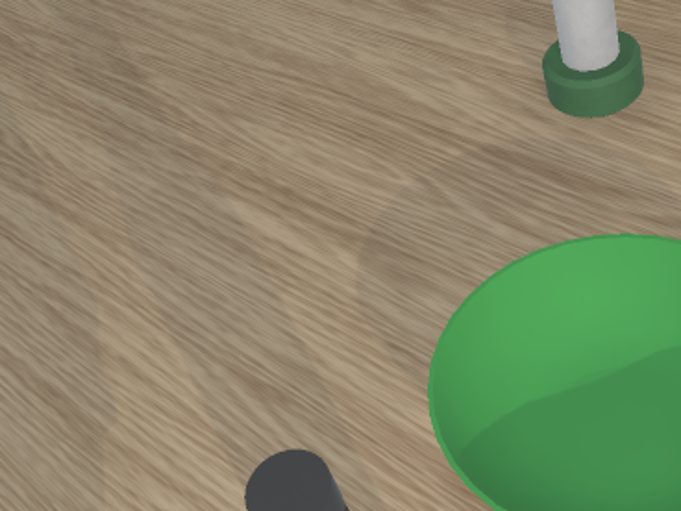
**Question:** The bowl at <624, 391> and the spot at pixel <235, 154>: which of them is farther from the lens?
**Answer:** Of the pair the bowl at <624, 391> and the spot at pixel <235, 154>, the one farther out is the spot at pixel <235, 154>.

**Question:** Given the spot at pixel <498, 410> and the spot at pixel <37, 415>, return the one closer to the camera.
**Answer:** Looking at the spot at pixel <498, 410> and the spot at pixel <37, 415>, the camera sits closer to the spot at pixel <498, 410>.

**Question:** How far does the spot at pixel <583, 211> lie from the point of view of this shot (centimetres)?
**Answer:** The camera sees the spot at pixel <583, 211> at a depth of 72.2 cm.

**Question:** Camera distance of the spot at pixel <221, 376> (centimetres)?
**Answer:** The spot at pixel <221, 376> has a depth from the camera of 71.0 cm.

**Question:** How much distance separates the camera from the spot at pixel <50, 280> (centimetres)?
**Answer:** The camera's distance to the spot at pixel <50, 280> comes out to 81.9 cm.

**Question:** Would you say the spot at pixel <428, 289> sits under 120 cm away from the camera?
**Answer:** yes

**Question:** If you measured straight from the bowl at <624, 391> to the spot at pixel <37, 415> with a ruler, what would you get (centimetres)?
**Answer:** The Euclidean distance from the bowl at <624, 391> to the spot at pixel <37, 415> measures 38.1 cm.

